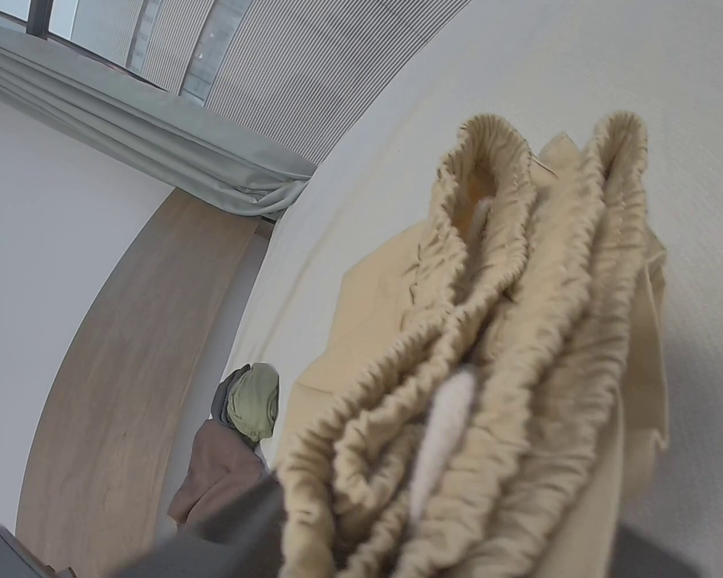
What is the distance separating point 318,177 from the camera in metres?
0.948

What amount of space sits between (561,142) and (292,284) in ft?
1.586

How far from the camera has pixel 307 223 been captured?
70.1 centimetres

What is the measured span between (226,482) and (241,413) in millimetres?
96

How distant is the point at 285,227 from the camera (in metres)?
1.007

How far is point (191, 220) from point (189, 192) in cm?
11.2

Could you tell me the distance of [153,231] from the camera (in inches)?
39.31

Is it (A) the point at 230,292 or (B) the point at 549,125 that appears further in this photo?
(A) the point at 230,292

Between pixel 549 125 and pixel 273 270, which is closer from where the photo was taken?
pixel 549 125

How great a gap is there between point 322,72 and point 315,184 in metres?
0.444

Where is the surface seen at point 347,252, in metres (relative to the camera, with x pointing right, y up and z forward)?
(-0.018, 0.046, 0.377)

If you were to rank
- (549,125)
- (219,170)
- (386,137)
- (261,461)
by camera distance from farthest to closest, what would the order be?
(219,170) → (386,137) → (261,461) → (549,125)

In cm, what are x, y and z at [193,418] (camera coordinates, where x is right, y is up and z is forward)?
(-50.8, -37.9, 79.9)

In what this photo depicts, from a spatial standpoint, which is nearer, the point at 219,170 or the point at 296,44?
the point at 296,44

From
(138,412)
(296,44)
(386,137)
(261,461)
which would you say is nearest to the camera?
(261,461)

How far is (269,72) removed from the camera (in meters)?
0.971

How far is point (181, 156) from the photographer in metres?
1.006

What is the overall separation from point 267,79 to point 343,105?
0.315 metres

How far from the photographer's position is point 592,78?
139mm

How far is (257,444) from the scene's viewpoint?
393 mm

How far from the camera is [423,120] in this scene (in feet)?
1.215

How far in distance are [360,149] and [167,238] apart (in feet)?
2.726

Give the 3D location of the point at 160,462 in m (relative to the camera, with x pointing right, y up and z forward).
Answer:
(-0.570, -0.470, 0.683)
